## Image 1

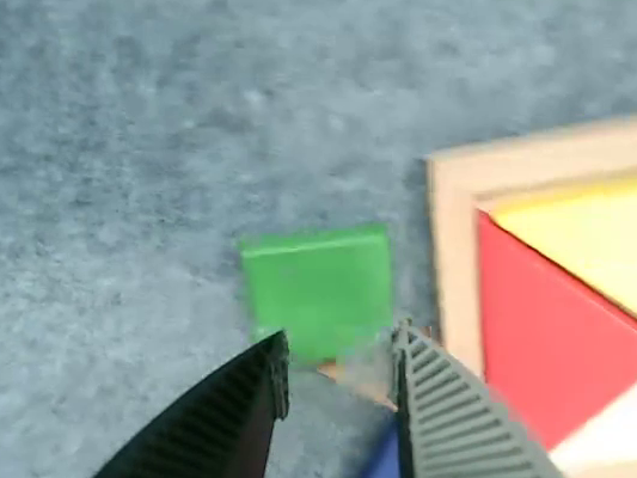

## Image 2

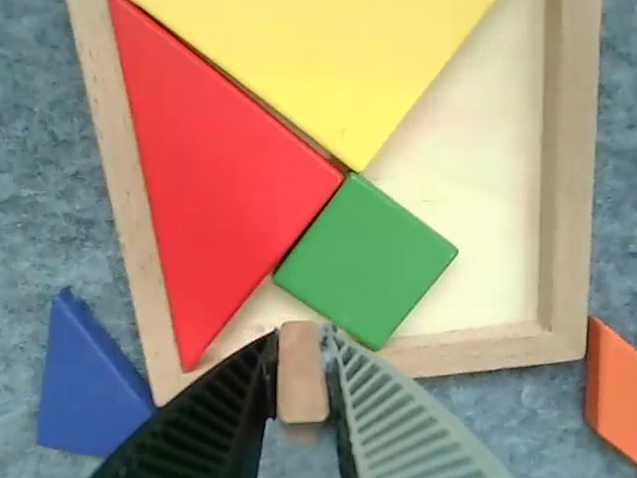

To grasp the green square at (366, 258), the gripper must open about 3.6 cm.
